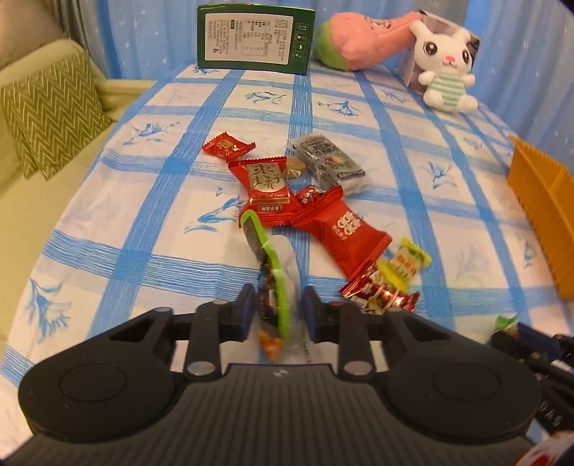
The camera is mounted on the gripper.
Query: What's the z-distance of the spot at (415, 96) from the camera (inches)?
Result: 17.8 inches.
Query: Camera-to-spot at (361, 236) range (inches)?
Result: 7.4 inches.
Query: What is the direct line distance between the spot at (395, 339) and the spot at (394, 163) (inches)?
Result: 10.1 inches.
Query: depth from camera for the spot at (395, 339)
Give it in inches.
Result: 3.0 inches.
Query: distance from the spot at (415, 96) to the spot at (495, 112) (inches)?
Result: 18.1 inches.
